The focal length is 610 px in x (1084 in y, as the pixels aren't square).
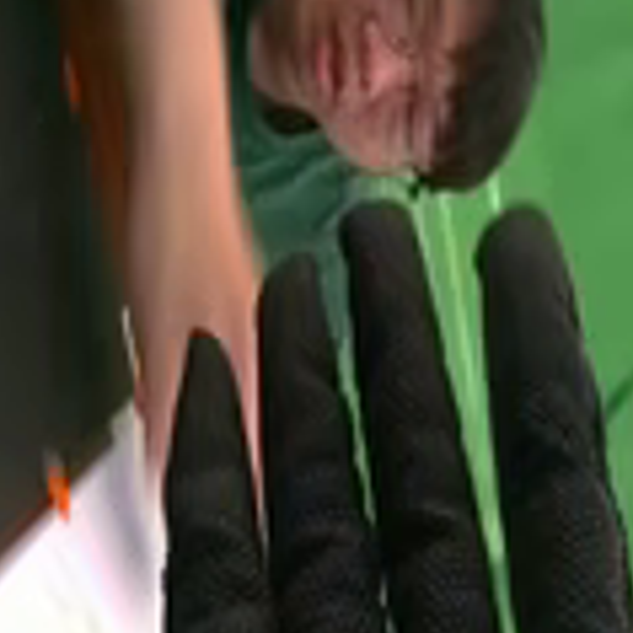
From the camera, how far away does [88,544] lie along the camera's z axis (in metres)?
0.308

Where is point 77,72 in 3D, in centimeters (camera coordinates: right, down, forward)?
(-15.2, -8.7, 42.1)

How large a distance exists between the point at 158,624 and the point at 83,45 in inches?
8.96

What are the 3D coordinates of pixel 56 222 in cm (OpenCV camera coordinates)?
(-13.9, -2.7, 34.8)

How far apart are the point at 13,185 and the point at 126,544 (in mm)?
119

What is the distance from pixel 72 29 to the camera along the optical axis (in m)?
0.428

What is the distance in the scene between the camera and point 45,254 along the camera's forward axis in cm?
32.8

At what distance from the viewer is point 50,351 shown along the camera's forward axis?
0.312 metres

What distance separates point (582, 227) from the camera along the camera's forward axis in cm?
146.4

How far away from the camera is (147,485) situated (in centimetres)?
39.1

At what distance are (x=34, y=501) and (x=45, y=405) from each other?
0.110ft

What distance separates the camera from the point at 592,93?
144.9 cm

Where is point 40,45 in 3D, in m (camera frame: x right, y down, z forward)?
(-0.156, -0.086, 0.375)

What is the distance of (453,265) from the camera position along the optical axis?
1.480 metres

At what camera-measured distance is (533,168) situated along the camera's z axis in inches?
57.75
